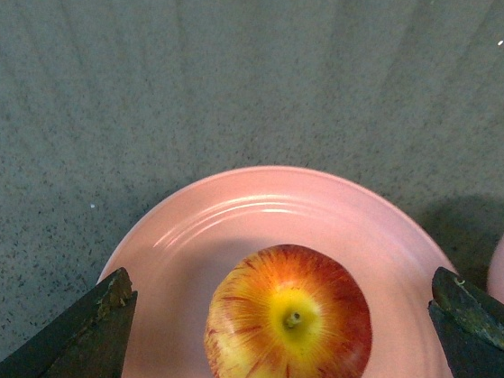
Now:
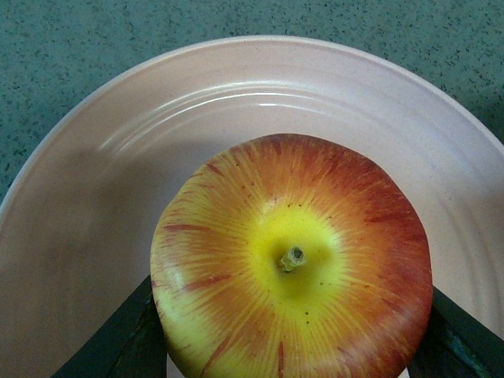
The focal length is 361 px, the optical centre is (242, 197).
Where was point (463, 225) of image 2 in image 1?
[413, 298]
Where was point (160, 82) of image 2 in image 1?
[202, 197]
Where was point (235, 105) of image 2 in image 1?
[252, 211]
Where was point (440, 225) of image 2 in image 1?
[397, 298]
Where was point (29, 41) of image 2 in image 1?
[106, 162]
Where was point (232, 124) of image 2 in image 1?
[250, 224]
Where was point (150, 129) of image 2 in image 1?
[194, 228]
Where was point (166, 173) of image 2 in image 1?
[204, 259]
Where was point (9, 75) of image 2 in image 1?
[92, 186]
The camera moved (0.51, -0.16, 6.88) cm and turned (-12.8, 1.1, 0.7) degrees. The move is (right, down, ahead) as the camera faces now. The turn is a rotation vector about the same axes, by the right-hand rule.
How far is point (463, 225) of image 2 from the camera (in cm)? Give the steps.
Same point in image 1: (413, 298)
Lens distortion: small
With the camera's turn undone = (413, 298) rotated by (12.8, -1.1, -0.7) degrees = (399, 212)
Parallax in x = 399 − 463 = -64 px
Pixels from centre = 399 − 242 = 157 px
Depth = (focal length × move right − pixels from centre × move ahead) / parallax = (361 × 0.51 − 157 × 6.88) / (-64) = (184.11 − 1080.16) / (-64) = -896.05 / (-64) = 14.0 cm
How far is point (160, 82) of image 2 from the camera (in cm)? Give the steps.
Same point in image 1: (202, 197)
Lens distortion: small
With the camera's turn undone = (202, 197) rotated by (12.8, -1.1, -0.7) degrees = (193, 115)
Parallax in x = 193 − 160 = 33 px
Pixels from centre = 193 − 242 = -49 px
Depth = (focal length × move right − pixels from centre × move ahead) / parallax = (361 × 0.51 − (-49) × 6.88) / 33 = (184.11 − (-337.12)) / 33 = 521.23 / 33 = 15.8 cm
